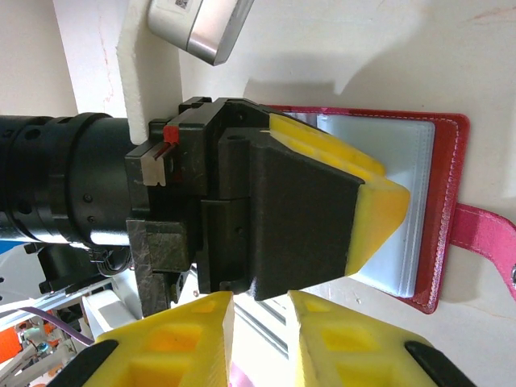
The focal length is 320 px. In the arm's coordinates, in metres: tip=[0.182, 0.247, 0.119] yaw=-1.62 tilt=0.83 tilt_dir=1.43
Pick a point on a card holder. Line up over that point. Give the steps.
Card holder: pixel (450, 161)
Where the gripper would land: (319, 268)
Offset right in the image ≈ 0.013 m
Offset up in the image ≈ 0.027 m
Image right, in the arm's axes = (cos(yaw), sin(yaw)) = (cos(-1.62), sin(-1.62)) = (-0.049, -0.999)
Image up, in the arm's axes = (-sin(yaw), cos(yaw)) = (0.999, -0.049)
Move = offset right · image right + offset up · image up = 0.013 · (-0.049, -0.999) + 0.027 · (0.999, -0.049) = (0.026, -0.014) m
Target = tip + move = (0.182, 0.247) + (0.026, -0.014) = (0.208, 0.233) m
Length of the move = √(0.026² + (-0.014)²) = 0.030 m
Lined up before moving (within 0.02 m)? 0.030 ≥ 0.02, so no
